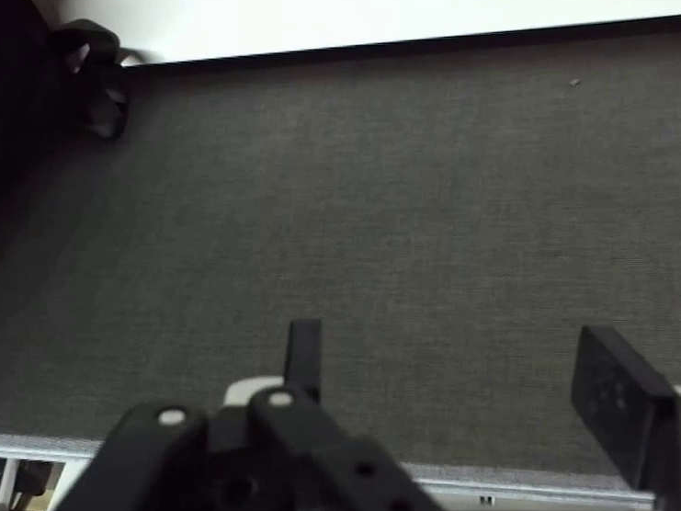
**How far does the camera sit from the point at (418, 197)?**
55.1 cm or so.

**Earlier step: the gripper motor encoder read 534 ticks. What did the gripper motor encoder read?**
The gripper motor encoder read 534 ticks.

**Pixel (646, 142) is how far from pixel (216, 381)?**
Roughly 37.7 cm in a straight line.

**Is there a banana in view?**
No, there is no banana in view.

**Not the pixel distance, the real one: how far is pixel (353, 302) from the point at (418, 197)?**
approx 11.0 cm

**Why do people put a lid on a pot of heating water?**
A lid traps heat so the water boils sooner.

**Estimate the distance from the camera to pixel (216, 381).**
It's 48.5 cm away.

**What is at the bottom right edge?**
It is a black gripper finger.

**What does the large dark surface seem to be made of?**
Woven fabric

